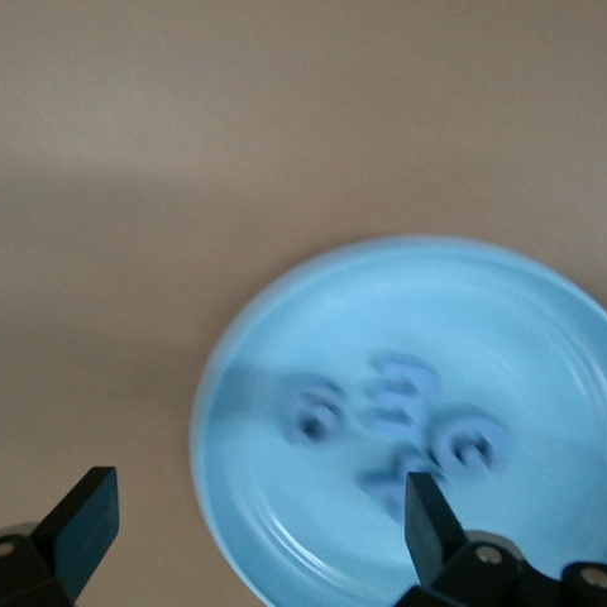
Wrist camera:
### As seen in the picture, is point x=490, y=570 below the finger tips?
yes

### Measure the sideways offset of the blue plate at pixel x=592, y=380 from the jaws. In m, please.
right by 0.15

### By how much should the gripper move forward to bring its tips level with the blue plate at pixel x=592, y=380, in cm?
6

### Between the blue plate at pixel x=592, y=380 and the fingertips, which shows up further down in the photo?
the fingertips

